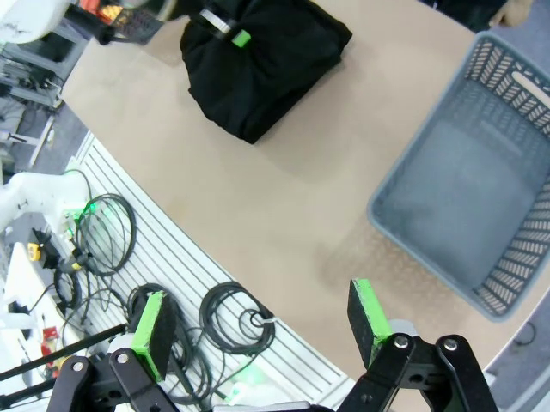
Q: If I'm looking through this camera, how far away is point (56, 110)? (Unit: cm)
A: 205.9
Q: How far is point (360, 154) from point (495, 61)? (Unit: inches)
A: 10.1
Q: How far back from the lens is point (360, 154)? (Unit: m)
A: 0.459
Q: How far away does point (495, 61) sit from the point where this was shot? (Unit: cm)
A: 31.8
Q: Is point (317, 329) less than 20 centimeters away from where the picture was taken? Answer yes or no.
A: No.
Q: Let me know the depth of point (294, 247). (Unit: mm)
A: 490
